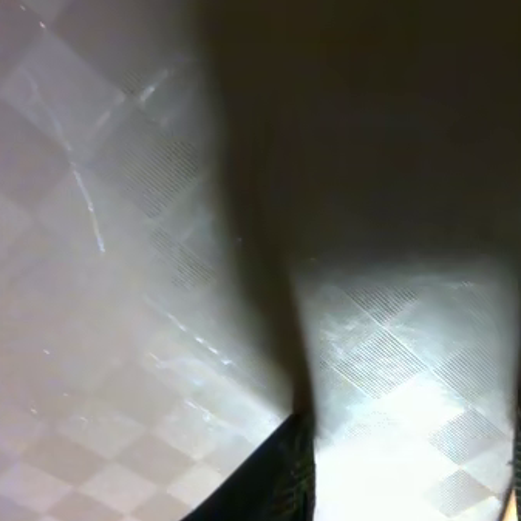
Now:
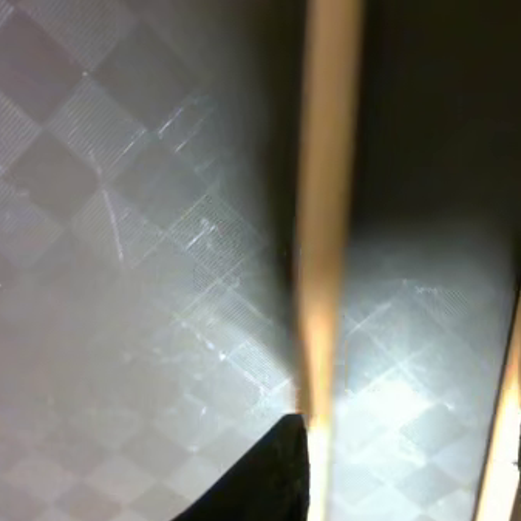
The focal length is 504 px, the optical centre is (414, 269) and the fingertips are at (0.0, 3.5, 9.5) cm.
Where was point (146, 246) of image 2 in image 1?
[132, 237]
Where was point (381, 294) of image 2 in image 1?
[407, 292]
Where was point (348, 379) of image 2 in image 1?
[368, 383]
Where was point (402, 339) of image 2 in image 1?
[434, 341]
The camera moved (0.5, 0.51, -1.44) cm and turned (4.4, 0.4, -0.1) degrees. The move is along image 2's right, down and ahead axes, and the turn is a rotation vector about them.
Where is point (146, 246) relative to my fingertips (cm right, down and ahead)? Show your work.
Same point in image 1: (132, 237)
Lens distortion: small
Corrected for the turn = (132, 237) rotated by (-4.4, -0.4, 0.1) degrees = (128, 275)
Disparity in y = 275 - 246 = 29 px
Pixels from centre = 275 - 269 = 6 px
Depth = (focal length × move down - pixels from centre × move ahead) / disparity = (504 × 0.51 - 6 × (-1.44)) / 29 = (257.04 - (-8.64)) / 29 = 265.68 / 29 = 9.2 cm
Right of the camera = (x - centre x) × depth / focal length = (146 - 414) × 9.2 / 504 = -4.9 cm
Down from the camera = (y - centre y) × depth / focal length = (246 - 269) × 9.2 / 504 = -0.4 cm
Offset = (right, down, depth) - fingertips = (-4.9, -0.4, 9.2) - (0.0, 3.5, 9.5) = (-4.9, -3.9, -0.3) cm
Between the fingers? no
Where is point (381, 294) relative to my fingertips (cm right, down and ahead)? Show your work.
Same point in image 1: (407, 292)
Lens distortion: small
Corrected for the turn = (407, 292) rotated by (-4.4, -0.4, 0.1) degrees = (403, 331)
Disparity in y = 331 - 294 = 37 px
Pixels from centre = 331 - 269 = 62 px
Depth = (focal length × move down - pixels from centre × move ahead) / disparity = (504 × 0.51 - 62 × (-1.44)) / 37 = (257.04 - (-89.28)) / 37 = 346.32 / 37 = 9.4 cm
Right of the camera = (x - centre x) × depth / focal length = (381 - 414) × 9.4 / 504 = -0.6 cm
Down from the camera = (y - centre y) × depth / focal length = (294 - 269) × 9.4 / 504 = 0.5 cm
Offset = (right, down, depth) - fingertips = (-0.6, 0.5, 9.4) - (0.0, 3.5, 9.5) = (-0.6, -3.0, -0.1) cm
Between the fingers? no
